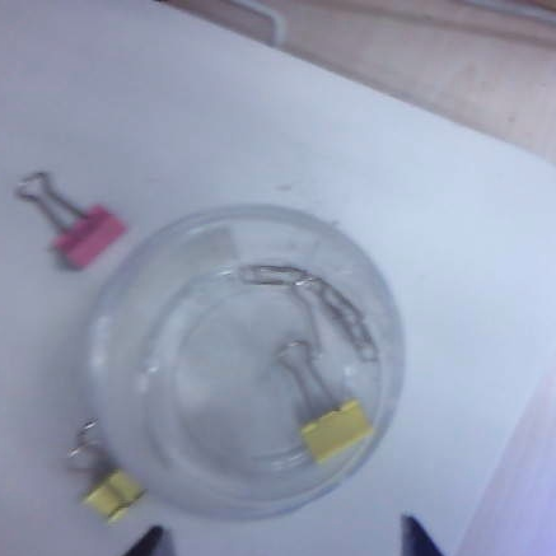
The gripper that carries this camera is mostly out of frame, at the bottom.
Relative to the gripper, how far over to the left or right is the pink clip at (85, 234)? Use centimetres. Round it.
Left: 10 cm.
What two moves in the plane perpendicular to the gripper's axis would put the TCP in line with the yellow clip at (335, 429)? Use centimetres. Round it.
Right: 1 cm; down: 7 cm.
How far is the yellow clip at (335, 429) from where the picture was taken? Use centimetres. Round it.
23 cm.
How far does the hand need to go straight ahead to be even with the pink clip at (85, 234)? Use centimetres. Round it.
16 cm.
